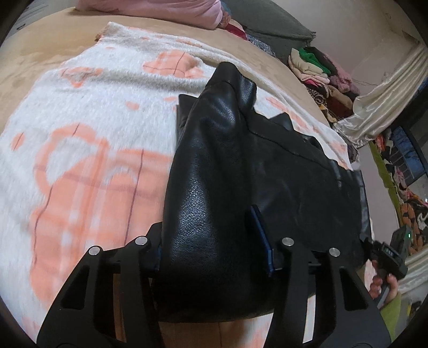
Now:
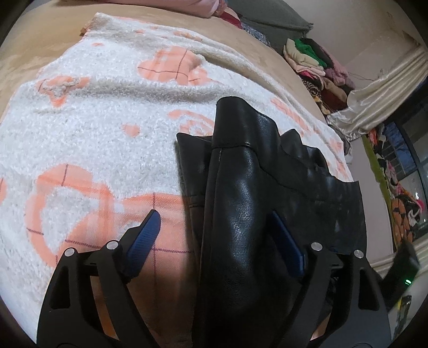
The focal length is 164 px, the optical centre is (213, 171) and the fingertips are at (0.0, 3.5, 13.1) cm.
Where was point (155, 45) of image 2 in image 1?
[158, 49]
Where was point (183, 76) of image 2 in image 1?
[180, 73]
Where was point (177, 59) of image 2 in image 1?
[176, 59]
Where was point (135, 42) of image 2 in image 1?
[142, 47]
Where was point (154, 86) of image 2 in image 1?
[154, 76]
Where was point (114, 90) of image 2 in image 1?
[122, 78]
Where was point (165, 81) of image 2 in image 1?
[164, 75]
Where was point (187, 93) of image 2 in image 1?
[182, 84]
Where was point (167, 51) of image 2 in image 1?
[168, 53]
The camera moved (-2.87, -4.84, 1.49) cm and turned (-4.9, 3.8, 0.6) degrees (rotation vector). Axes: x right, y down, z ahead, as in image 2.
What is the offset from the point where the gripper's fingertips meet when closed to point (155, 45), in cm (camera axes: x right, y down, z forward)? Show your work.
Same point in image 1: (158, 49)
Lens distortion: too large to triangulate
Estimated depth ≈ 18.5 cm
Right of the camera ≈ -9.0 cm
Down from the camera ≈ -19.3 cm
From the fingertips = (right, down, depth) - fingertips = (-9.0, -19.3, 18.5) - (0.0, 3.5, 13.1) = (-9.0, -22.8, 5.4) cm
Would the fingertips close on that exact spot? no
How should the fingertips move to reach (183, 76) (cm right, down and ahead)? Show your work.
Same point in image 1: (180, 73)
Lens distortion: too large to triangulate
Estimated depth ≈ 19.2 cm
Right of the camera ≈ -4.1 cm
Down from the camera ≈ -12.7 cm
From the fingertips = (right, down, depth) - fingertips = (-4.1, -12.7, 19.2) - (0.0, 3.5, 13.1) = (-4.1, -16.2, 6.1) cm
Would the fingertips close on that exact spot? no
